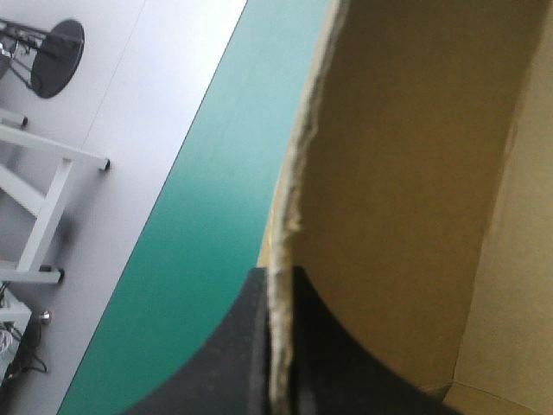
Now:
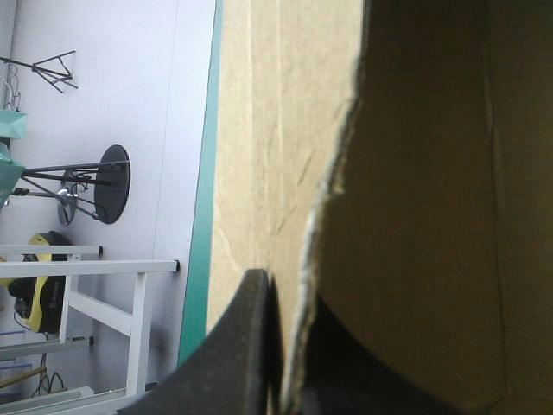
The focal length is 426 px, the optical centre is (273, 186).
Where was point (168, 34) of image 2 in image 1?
out of view
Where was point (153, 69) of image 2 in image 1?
out of view
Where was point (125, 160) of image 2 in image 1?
[80, 39]
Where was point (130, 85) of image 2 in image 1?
out of view
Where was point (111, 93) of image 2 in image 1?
out of view
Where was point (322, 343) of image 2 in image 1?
on the gripper
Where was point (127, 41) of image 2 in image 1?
out of view
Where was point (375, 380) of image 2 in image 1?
on the gripper
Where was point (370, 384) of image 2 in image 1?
on the gripper
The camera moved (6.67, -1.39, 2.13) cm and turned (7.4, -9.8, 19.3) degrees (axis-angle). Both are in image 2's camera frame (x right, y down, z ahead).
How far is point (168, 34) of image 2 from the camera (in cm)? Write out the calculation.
Same point in image 1: out of view, so can't triangulate
Estimated depth ≈ 183.6 cm
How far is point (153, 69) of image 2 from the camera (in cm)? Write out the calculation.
Same point in image 1: out of view, so can't triangulate
Estimated depth ≈ 189.8 cm
